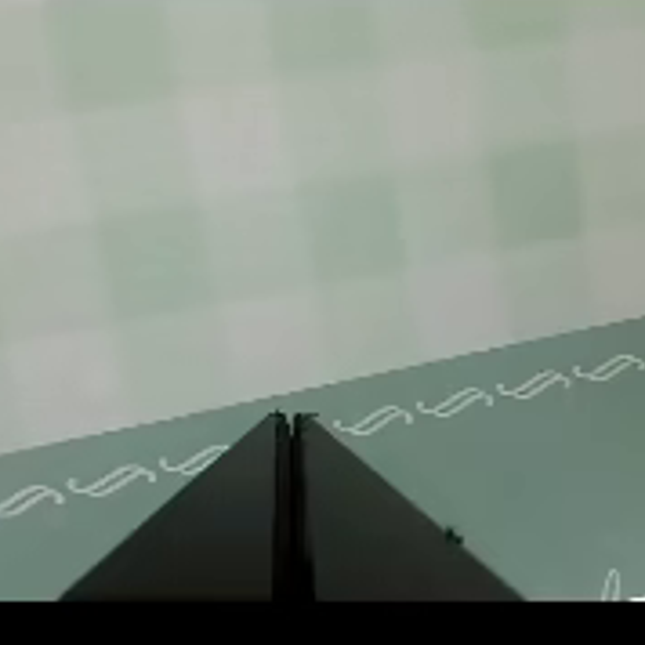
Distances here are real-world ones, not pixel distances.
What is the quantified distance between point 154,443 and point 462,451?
0.13 m

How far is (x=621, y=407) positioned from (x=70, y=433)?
229mm

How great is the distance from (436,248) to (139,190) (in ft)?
0.39

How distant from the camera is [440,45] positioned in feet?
1.12

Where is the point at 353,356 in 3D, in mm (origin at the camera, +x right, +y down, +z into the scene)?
(12, 14, 348)

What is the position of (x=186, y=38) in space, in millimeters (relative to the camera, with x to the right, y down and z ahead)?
(-50, -105, 319)

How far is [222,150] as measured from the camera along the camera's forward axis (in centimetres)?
32.6

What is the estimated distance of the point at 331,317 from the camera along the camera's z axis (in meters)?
0.34

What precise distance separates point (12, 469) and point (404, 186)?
0.18 metres

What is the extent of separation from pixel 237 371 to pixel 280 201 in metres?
0.07

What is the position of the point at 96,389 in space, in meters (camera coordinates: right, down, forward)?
(-0.085, 0.025, 0.326)

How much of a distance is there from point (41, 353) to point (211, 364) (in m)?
0.06

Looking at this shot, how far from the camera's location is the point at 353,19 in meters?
0.33

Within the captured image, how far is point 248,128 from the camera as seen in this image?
1.075ft

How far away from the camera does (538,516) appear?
0.37 meters

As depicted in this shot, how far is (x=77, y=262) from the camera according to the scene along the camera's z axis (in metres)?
0.32

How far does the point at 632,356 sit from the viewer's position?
14.78 inches

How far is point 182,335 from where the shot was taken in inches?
13.04
